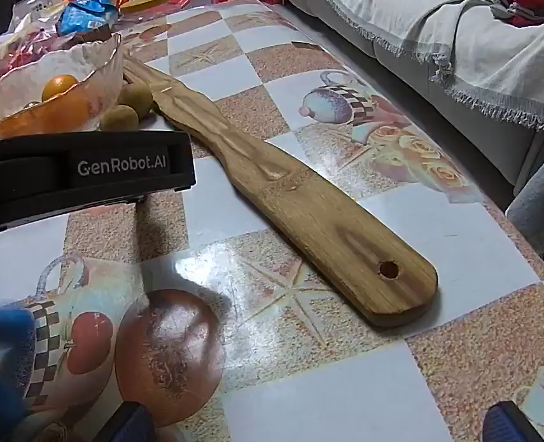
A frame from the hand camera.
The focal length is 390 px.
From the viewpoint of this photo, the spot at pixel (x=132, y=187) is 113 mm away.
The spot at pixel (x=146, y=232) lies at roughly 171 mm from the camera.
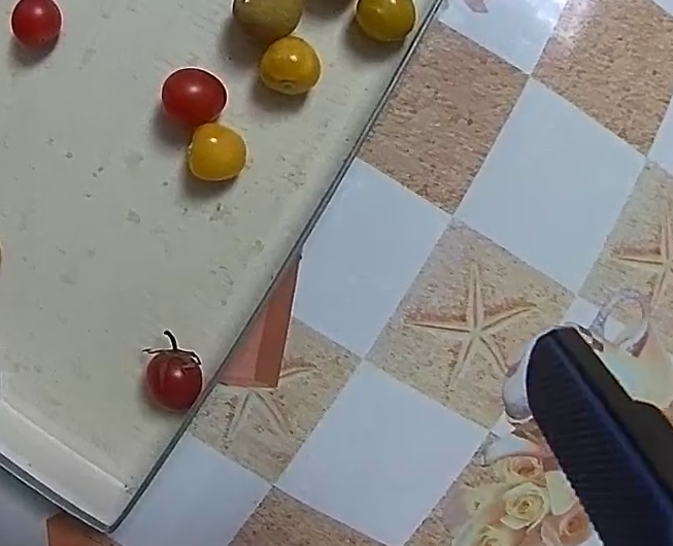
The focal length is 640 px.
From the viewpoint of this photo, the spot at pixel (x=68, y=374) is 248 mm away.
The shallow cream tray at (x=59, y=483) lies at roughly 229 mm from the camera.
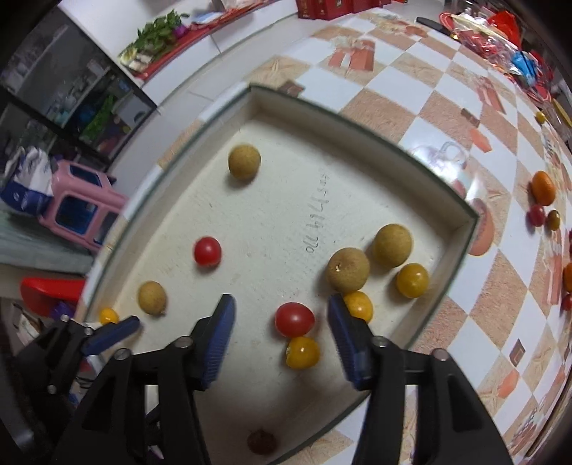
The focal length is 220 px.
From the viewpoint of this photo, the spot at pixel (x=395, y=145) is 119 mm away.
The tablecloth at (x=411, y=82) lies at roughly 164 mm from the camera.
